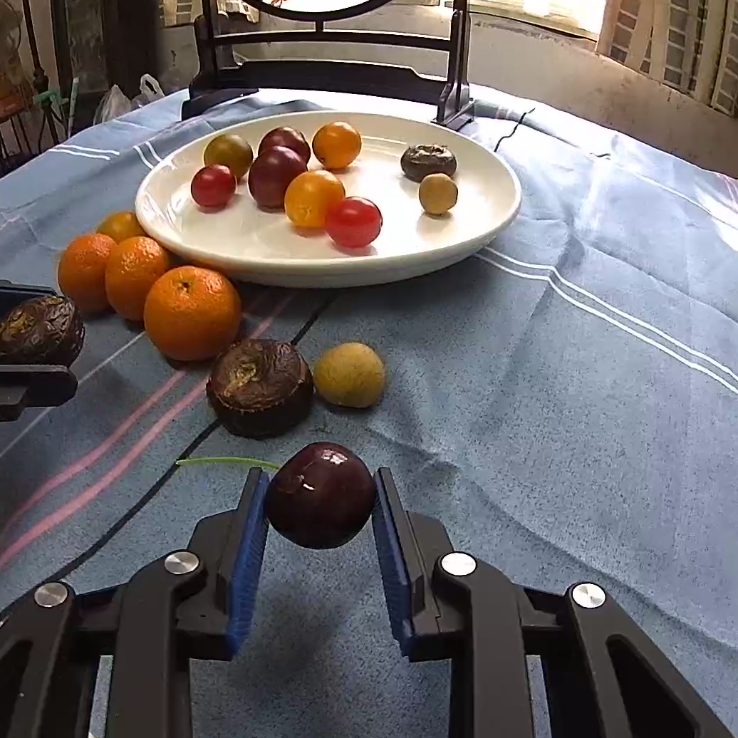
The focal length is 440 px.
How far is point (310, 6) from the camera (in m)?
0.386
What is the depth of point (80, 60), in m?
1.276
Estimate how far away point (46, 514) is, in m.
0.141
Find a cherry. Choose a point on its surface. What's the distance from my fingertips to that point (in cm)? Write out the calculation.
Where the fingertips would meet: at (324, 491), depth ~ 12.9 cm
Cherry: at (321, 494), depth ~ 10.5 cm
Forward = object depth - fingertip depth = 10.5 - 12.9 = -2.4 cm
Right of the fingertips ~ -0.1 cm
Down from the fingertips ~ -0.6 cm
Total distance = sqrt(forward**2 + right**2 + down**2) = sqrt((-2.4)**2 + (-0.1)**2 + (-0.6)**2) = 2.5 cm
